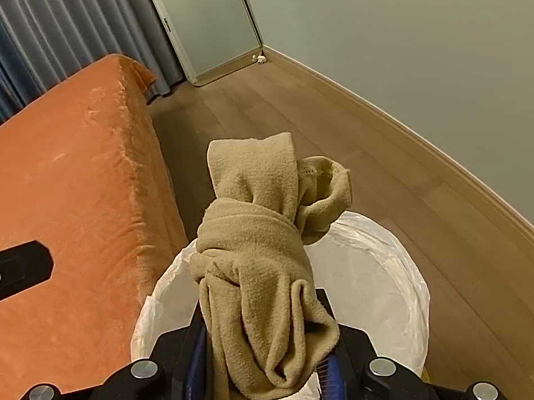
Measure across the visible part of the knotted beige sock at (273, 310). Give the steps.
Real size ≈ 3.8 cm
Opposite edges: (199, 304), (331, 316)
Apparent size = √((331 - 199)² + (316 - 304)²) = 133 px
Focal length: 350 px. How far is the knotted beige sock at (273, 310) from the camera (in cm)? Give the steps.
Depth = focal length · real size / apparent size = 350 · 3.8 / 133 = 10.0 cm
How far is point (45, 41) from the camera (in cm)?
146.7
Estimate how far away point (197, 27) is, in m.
1.79
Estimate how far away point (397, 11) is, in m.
0.81
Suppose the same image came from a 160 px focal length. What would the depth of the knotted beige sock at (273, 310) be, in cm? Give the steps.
Depth = focal length · real size / apparent size = 160 · 3.8 / 133 = 4.6 cm
